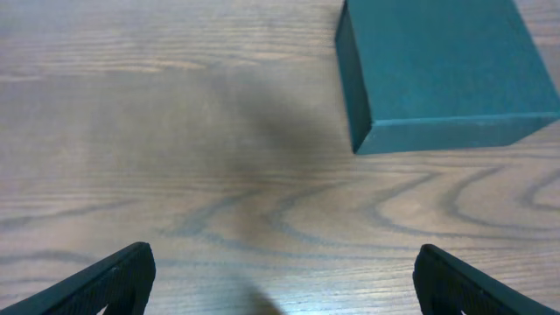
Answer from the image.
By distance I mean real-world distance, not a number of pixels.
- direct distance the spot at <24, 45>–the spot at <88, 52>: 9 cm.
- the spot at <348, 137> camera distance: 36 cm.
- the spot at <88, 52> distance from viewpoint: 40 cm.
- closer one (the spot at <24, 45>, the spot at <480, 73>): The spot at <480, 73>.
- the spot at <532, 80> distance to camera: 30 cm.
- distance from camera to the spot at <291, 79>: 39 cm.
